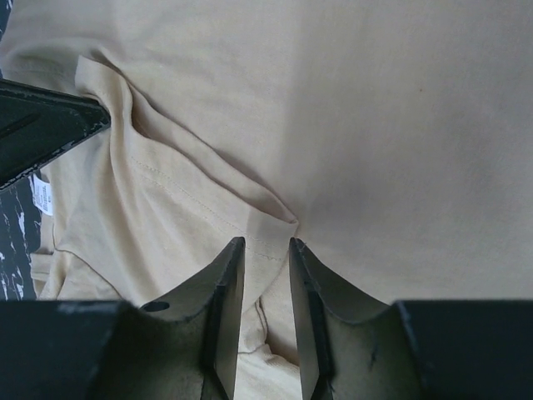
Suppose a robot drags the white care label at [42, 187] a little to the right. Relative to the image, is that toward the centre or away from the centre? toward the centre
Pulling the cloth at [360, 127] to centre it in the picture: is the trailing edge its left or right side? right
